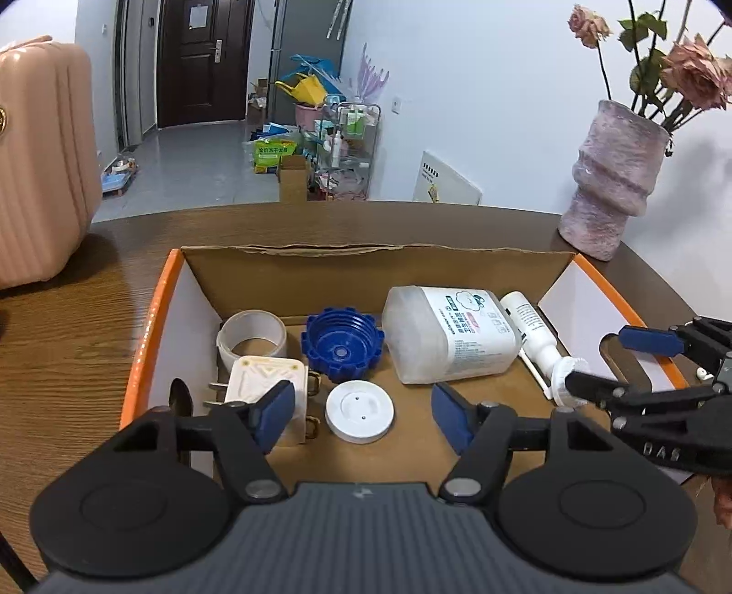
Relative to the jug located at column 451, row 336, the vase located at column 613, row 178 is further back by 16 cm.
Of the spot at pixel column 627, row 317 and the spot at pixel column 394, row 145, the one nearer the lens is the spot at pixel column 627, row 317.
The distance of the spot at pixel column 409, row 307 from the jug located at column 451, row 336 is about 3 cm.
